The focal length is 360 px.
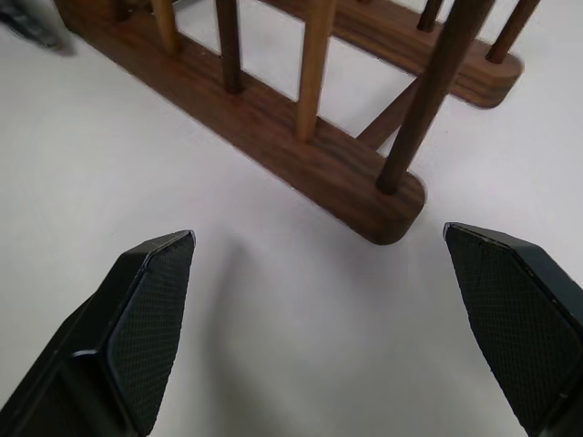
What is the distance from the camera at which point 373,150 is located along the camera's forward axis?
14.0 centimetres

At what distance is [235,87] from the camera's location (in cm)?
15.1

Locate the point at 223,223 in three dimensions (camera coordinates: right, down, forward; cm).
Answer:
(-2.3, 0.2, 13.4)

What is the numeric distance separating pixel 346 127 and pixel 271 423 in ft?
0.407

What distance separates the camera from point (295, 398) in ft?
0.338

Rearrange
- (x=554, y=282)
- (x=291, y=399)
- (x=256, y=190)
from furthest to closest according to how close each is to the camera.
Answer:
(x=256, y=190)
(x=291, y=399)
(x=554, y=282)

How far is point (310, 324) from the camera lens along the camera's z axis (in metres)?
0.115

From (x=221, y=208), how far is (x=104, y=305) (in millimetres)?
78

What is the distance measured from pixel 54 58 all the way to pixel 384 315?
0.203m

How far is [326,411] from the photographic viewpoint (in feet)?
0.333

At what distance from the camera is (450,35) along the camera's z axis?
0.270ft

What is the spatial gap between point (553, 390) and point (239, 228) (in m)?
0.099

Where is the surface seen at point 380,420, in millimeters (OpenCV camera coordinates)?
(26, 56, 99)

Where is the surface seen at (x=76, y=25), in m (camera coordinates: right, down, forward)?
(-0.112, -0.104, 0.189)

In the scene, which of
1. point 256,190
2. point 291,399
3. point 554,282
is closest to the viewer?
point 554,282

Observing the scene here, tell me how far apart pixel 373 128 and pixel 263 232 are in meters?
0.067

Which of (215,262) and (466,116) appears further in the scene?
(466,116)

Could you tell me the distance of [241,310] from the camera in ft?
0.381

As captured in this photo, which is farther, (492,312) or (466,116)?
(466,116)

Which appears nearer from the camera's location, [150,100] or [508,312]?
[508,312]

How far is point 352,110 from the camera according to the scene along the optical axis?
173 millimetres

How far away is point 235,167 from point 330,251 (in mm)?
53

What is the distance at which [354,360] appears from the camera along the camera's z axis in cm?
10.9
